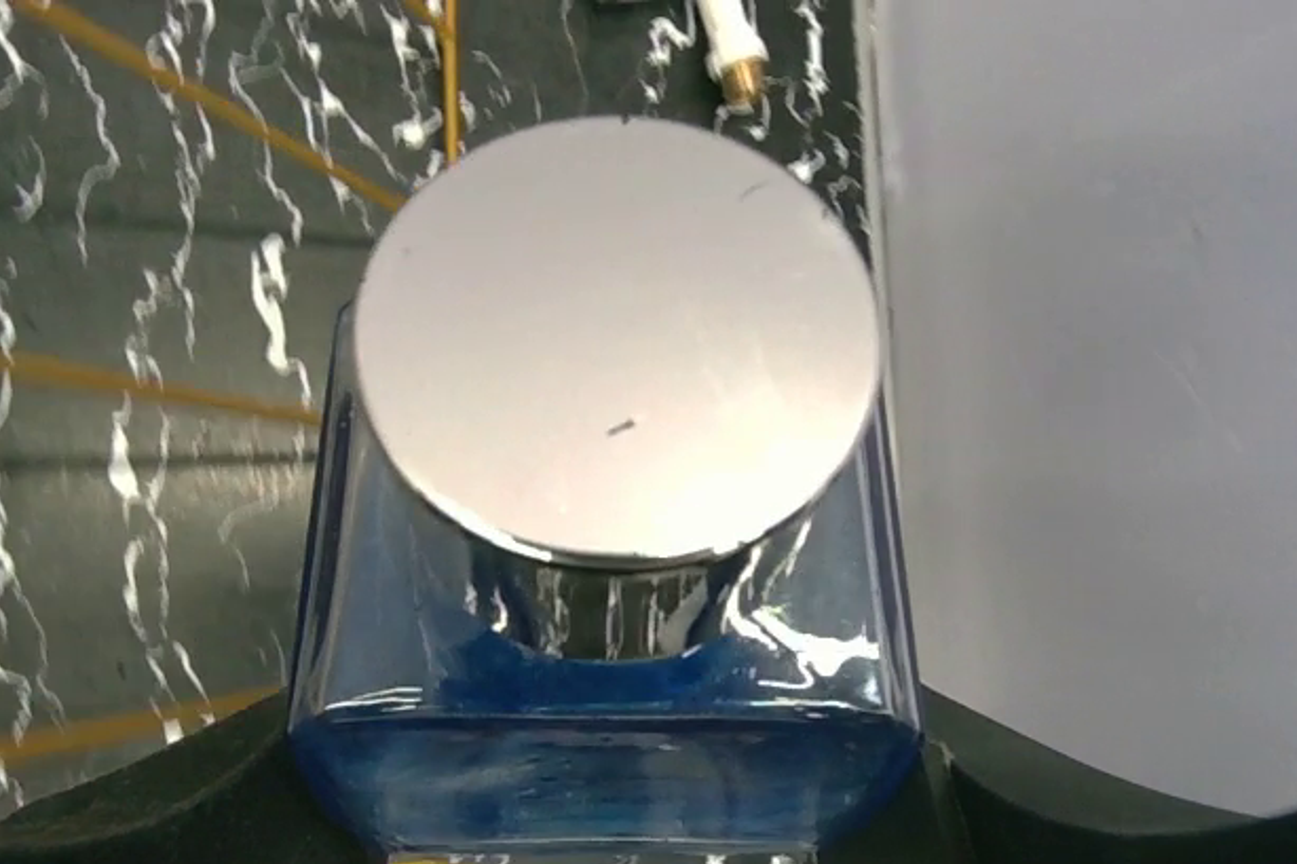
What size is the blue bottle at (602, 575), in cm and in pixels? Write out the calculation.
Physical size ≈ 6.8 cm
Edges: (599, 119), (605, 850)
Size in pixels = √((605 − 599)² + (850 − 119)²) = 731 px
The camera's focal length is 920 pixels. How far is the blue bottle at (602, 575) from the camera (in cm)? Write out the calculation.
Distance from the camera = focal length × physical size / size in pixels = 920 × 6.8 / 731 = 8.6 cm
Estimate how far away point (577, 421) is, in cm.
6.8
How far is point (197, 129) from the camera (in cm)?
34.8
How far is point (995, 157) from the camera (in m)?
0.435
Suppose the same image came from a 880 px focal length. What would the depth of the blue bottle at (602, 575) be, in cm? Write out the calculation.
Distance from the camera = focal length × physical size / size in pixels = 880 × 6.8 / 731 = 8.2 cm
